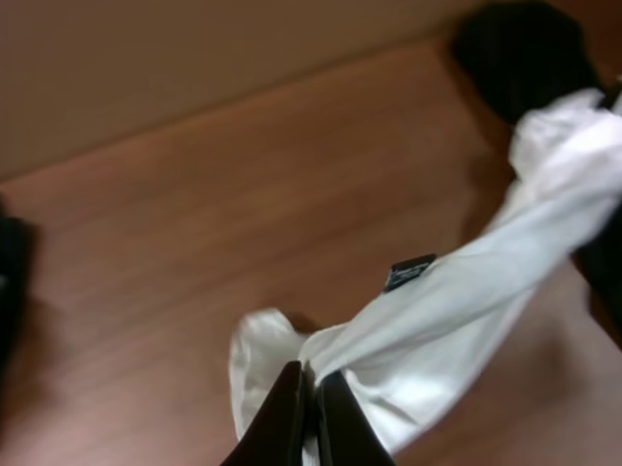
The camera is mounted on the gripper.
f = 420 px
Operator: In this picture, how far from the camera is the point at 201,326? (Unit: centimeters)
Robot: Roughly 42.7cm from the viewpoint.
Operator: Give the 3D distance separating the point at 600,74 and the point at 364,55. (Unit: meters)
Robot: About 0.311m apart.
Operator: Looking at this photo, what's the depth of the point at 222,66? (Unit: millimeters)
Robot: It's roughly 491mm from the lens.
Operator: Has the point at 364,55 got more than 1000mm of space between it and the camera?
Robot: no
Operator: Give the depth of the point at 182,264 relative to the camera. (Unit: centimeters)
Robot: Somewhere near 45.5cm.
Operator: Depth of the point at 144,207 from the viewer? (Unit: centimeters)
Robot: The camera is 48.6cm from the point at 144,207.
